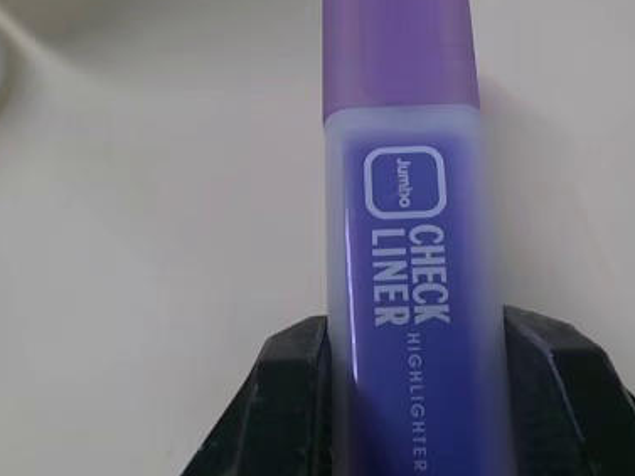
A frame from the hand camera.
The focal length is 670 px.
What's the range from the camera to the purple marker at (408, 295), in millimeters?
85 mm
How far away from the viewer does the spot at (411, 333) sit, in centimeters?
8.4 cm
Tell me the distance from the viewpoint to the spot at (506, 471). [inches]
3.1 in
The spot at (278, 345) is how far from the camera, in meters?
0.083 m
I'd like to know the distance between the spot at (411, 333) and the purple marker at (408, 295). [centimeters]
0.5 cm
